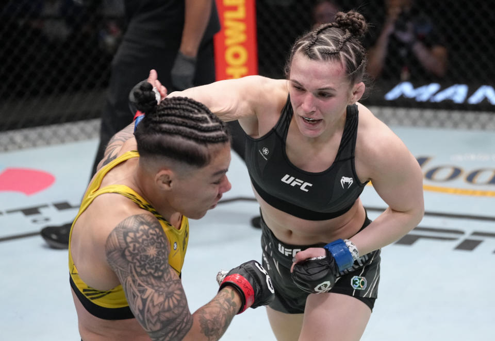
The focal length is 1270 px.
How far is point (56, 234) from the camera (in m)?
6.086
